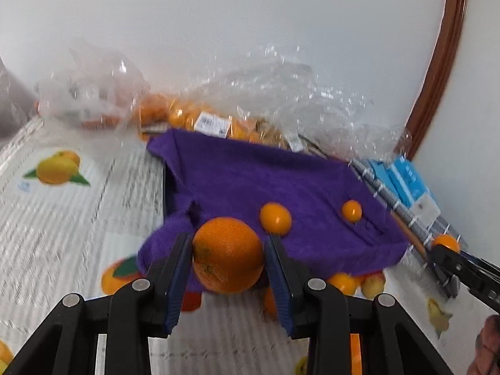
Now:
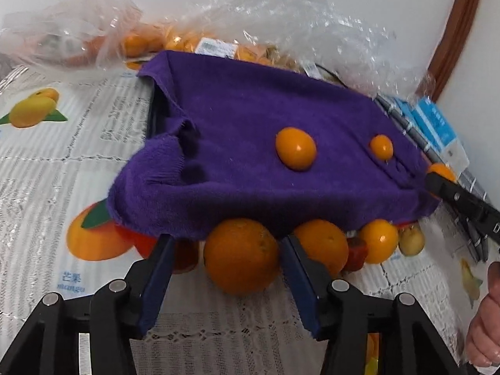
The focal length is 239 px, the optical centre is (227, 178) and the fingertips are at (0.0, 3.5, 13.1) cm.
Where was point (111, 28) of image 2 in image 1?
[127, 106]
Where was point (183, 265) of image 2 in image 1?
[189, 308]
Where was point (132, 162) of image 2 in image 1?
[157, 234]
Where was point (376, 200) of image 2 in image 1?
[342, 258]
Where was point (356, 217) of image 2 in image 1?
[322, 272]
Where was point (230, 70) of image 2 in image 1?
[224, 148]
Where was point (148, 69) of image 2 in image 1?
[158, 148]
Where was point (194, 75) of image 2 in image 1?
[195, 152]
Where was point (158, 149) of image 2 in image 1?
[176, 226]
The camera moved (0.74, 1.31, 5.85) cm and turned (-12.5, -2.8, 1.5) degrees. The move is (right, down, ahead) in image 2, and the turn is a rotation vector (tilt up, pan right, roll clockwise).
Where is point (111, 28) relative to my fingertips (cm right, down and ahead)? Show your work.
Match in image 1: (127, 106)
Lens distortion: too large to triangulate
Depth ≈ 17.1 cm
Right of the camera ≈ -10.8 cm
Down from the camera ≈ -14.0 cm
Offset = (right, down, depth) − fingertips = (-10.8, -14.0, 17.1) − (0.0, 3.5, 13.1) = (-10.8, -17.5, 4.0) cm
If I closed now, would that point be between the fingertips? no
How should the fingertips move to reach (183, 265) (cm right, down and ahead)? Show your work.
Match in image 1: (189, 308)
Lens distortion: too large to triangulate
Depth ≈ 12.8 cm
Right of the camera ≈ -2.5 cm
Down from the camera ≈ 4.9 cm
Offset = (right, down, depth) − fingertips = (-2.5, 4.9, 12.8) − (0.0, 3.5, 13.1) = (-2.5, 1.4, -0.3) cm
If I closed now, would that point be between the fingertips? maybe
